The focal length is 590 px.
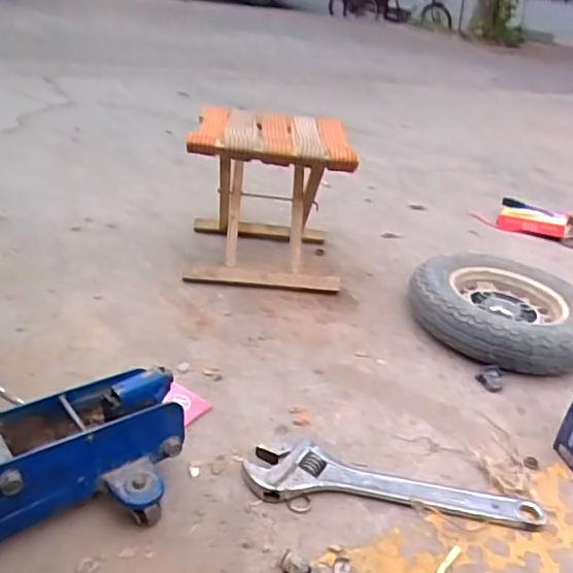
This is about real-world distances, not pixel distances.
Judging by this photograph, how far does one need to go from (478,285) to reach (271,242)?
18.33 inches

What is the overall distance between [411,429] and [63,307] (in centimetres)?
60.3

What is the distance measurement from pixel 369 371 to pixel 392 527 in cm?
29.7

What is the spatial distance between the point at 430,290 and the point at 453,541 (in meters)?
0.455

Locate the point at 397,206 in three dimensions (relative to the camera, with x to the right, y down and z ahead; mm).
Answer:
(318, -229, 1693)

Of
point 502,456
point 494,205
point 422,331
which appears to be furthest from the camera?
point 494,205

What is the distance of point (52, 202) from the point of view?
4.675 feet

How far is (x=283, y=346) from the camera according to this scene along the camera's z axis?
0.982 metres

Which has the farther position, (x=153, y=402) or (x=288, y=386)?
(x=288, y=386)

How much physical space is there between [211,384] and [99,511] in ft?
0.885

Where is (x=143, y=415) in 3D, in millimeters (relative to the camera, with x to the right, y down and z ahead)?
(-156, 142, 646)

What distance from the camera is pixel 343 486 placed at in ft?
2.354

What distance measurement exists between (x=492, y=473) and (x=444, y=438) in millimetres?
81

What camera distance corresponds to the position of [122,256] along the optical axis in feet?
3.964

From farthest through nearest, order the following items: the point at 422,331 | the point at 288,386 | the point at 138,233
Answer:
1. the point at 138,233
2. the point at 422,331
3. the point at 288,386

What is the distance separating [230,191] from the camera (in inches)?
46.24

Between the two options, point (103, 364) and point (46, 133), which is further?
point (46, 133)

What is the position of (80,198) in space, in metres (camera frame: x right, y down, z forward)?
(-0.489, -0.210, 1.404)

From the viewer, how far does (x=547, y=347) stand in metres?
0.925

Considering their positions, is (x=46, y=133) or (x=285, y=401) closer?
(x=285, y=401)

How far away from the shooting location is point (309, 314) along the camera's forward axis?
108.0cm

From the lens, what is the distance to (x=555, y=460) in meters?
0.800

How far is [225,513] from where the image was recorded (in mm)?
682
